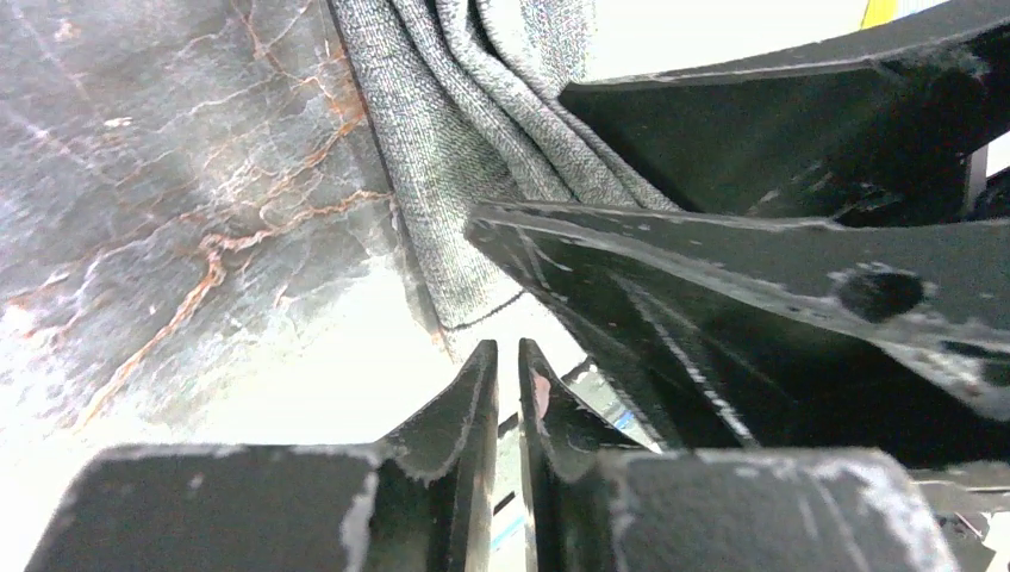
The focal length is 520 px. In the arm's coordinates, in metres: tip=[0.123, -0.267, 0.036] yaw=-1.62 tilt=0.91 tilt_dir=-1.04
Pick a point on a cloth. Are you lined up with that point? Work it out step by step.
Cloth: pixel (465, 64)
Spot straight below the gripper: (450, 323)
Offset right in the image ≈ 0.005 m
Offset up in the image ≈ 0.076 m
Image right, in the arm's axes = (cos(yaw), sin(yaw)) = (cos(-1.62), sin(-1.62)) = (-0.049, -0.999)
Image up, in the arm's axes = (-sin(yaw), cos(yaw)) = (0.999, -0.049)
Move = offset right × image right + offset up × image up = 0.005 × (-0.049, -0.999) + 0.076 × (0.999, -0.049) = (0.076, -0.009) m
Target = tip + move = (0.123, -0.267) + (0.076, -0.009) = (0.199, -0.276) m
Distance to move = √(0.076² + (-0.009)²) = 0.077 m
Lined up (within 0.02 m)? 0.077 ≥ 0.02, so no
